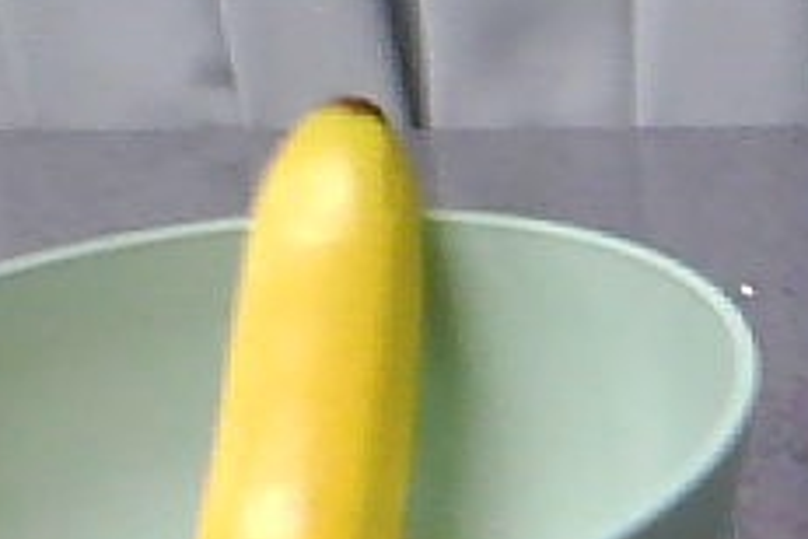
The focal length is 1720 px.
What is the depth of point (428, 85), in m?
0.81
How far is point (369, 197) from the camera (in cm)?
36.2
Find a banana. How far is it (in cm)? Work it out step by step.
Location: (302, 519)
Endpoints: (225, 375), (414, 411)
Apparent size = sqrt((414 - 225)^2 + (411 - 375)^2) = 192 px
Real size: about 3.9 cm
Depth = focal length * real size / apparent size = 1720 * 3.9 / 192 = 34.9 cm
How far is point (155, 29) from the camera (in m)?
0.83
